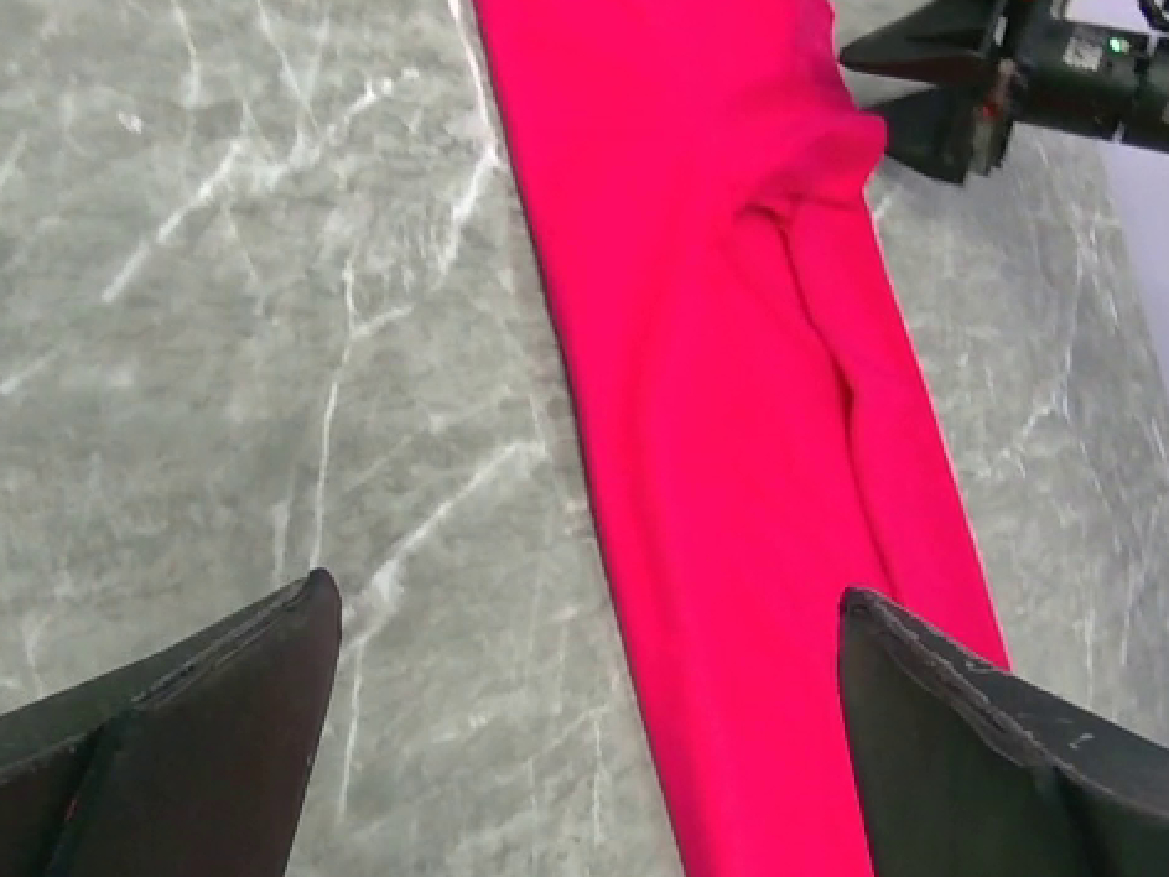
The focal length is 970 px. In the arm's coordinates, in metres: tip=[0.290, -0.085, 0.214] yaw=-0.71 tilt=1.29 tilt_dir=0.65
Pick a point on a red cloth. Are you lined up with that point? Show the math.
Red cloth: pixel (694, 154)
Spot straight below the gripper: (219, 710)
Error right in the image ~ 0.182 m
Error up in the image ~ 0.286 m
Image right, in the arm's axes = (cos(yaw), sin(yaw)) = (cos(-0.71), sin(-0.71)) = (0.758, -0.652)
Image up, in the arm's axes = (-sin(yaw), cos(yaw)) = (0.652, 0.758)
Move = error right * image right + error up * image up = 0.182 * (0.758, -0.652) + 0.286 * (0.652, 0.758) = (0.324, 0.098) m
Target = tip + move = (0.290, -0.085) + (0.324, 0.098) = (0.614, 0.013) m
Distance to move = sqrt(0.324**2 + 0.098**2) = 0.338 m
Lined up (within 0.02 m)? 0.338 >= 0.02, so no
